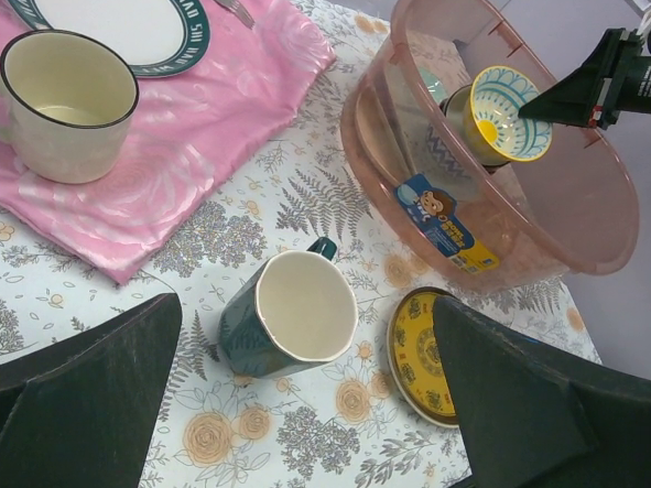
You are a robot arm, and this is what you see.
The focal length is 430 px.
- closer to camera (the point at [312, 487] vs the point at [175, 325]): point at [175, 325]
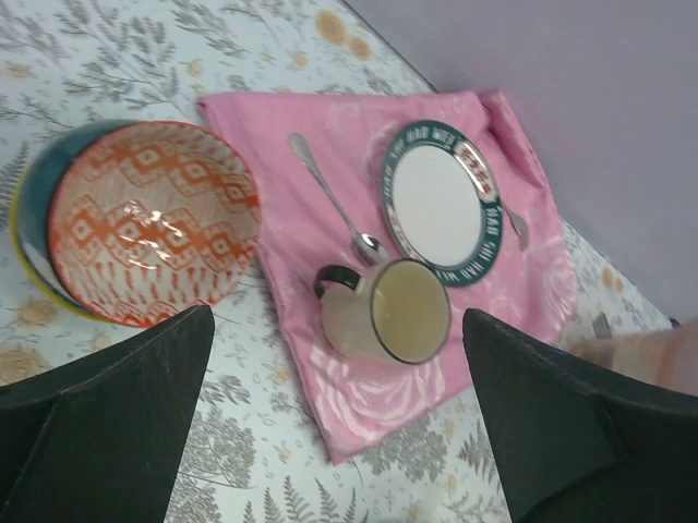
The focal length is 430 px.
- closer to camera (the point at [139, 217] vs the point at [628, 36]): point at [139, 217]
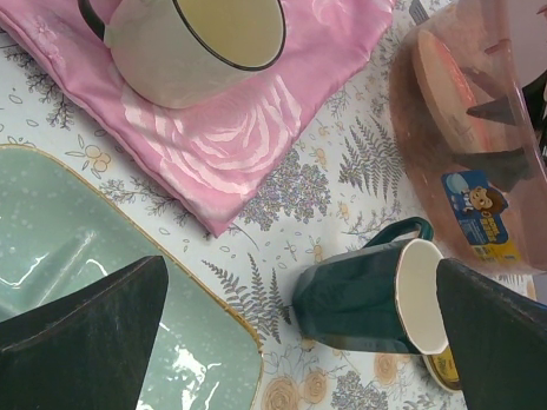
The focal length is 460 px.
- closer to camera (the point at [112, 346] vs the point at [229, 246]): point at [112, 346]
